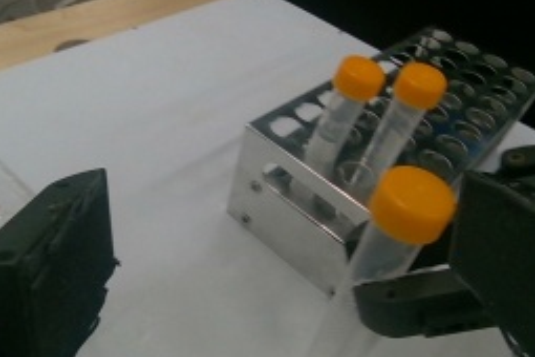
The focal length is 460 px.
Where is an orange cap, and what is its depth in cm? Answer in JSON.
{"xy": [412, 204], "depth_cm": 12.2}
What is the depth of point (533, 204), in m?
0.077
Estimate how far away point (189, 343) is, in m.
0.237
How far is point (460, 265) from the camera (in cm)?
9.6
